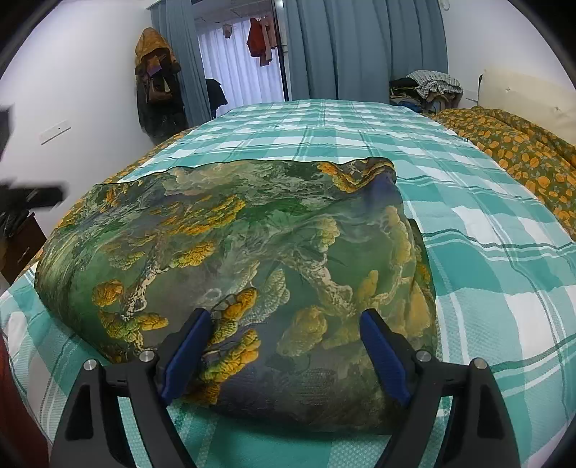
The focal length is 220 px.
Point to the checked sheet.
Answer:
(486, 252)

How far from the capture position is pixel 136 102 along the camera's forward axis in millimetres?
1563

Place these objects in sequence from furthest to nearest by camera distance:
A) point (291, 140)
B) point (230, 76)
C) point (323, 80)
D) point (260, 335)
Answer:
point (230, 76), point (323, 80), point (291, 140), point (260, 335)

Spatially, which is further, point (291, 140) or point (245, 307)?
point (291, 140)

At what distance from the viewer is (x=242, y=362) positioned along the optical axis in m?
0.092

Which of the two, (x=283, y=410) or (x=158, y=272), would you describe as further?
(x=158, y=272)

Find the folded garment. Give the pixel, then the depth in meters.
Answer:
(234, 259), 0.130 meters

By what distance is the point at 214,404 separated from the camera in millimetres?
84

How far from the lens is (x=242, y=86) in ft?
9.748

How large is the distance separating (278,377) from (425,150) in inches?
25.15

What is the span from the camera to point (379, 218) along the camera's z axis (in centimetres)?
14.2

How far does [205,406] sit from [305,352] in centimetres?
5.9

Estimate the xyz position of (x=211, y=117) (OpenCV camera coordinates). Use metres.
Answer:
(-0.867, -1.537, 2.180)

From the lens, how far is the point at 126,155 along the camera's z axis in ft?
5.480

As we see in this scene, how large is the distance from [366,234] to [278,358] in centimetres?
9.1

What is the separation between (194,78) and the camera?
1.757 metres

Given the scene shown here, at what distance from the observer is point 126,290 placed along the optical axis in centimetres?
11.9

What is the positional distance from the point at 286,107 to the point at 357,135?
768mm

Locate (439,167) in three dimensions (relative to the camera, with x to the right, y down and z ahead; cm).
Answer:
(34.9, -18.1, 38.4)
